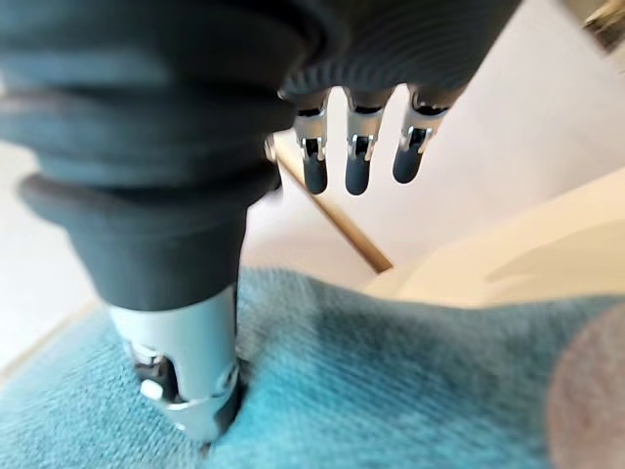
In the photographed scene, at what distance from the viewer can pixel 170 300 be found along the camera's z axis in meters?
0.063

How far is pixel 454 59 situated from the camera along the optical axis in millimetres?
66

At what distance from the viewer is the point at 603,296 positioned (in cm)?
8.9

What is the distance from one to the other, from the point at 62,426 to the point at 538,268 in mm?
201

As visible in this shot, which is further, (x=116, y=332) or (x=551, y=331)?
(x=116, y=332)

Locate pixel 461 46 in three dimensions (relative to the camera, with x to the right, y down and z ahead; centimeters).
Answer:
(3.3, -4.0, 6.2)

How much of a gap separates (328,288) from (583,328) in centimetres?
7.3

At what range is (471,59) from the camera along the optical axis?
0.071 m

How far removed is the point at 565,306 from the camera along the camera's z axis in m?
0.085

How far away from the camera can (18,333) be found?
1.750 feet

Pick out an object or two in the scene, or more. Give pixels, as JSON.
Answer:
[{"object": "cushion", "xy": [391, 380]}, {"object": "wooden strip", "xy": [358, 240]}]

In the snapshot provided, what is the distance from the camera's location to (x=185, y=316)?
66 mm

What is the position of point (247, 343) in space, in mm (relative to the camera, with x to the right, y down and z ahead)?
(-19, 36, 118)

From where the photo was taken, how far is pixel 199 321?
0.069m

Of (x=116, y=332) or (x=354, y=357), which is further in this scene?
(x=116, y=332)

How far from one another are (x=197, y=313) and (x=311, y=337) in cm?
4.9

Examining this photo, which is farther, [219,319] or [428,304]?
[428,304]

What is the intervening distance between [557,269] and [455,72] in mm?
103
